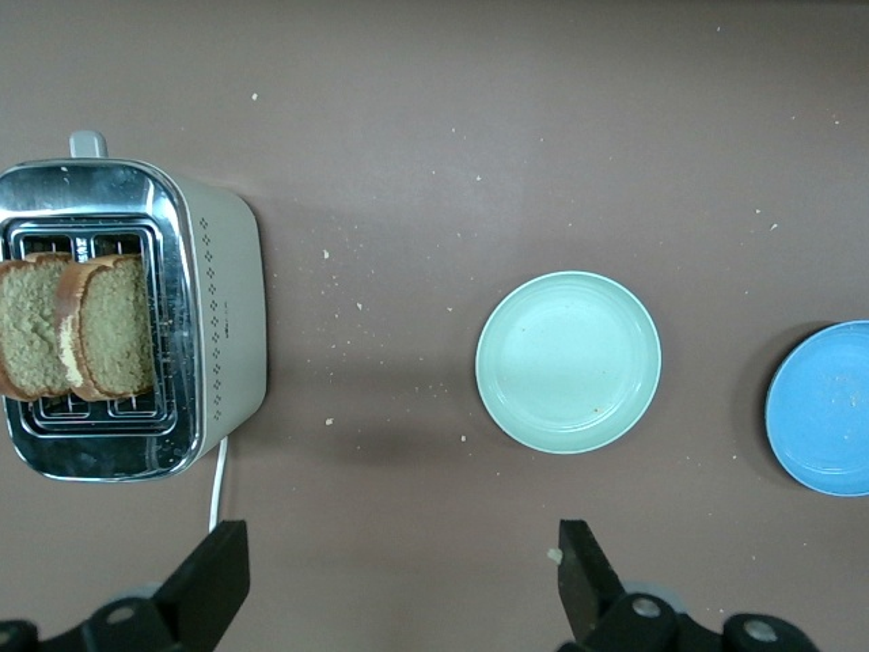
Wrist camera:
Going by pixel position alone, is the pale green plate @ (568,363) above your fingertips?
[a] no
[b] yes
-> b
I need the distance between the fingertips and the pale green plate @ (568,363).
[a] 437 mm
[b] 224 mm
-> a
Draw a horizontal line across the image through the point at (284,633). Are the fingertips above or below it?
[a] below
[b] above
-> b
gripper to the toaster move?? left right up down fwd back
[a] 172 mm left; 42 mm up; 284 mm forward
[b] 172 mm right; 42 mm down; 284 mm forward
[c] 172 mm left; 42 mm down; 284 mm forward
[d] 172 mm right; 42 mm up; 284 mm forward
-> a
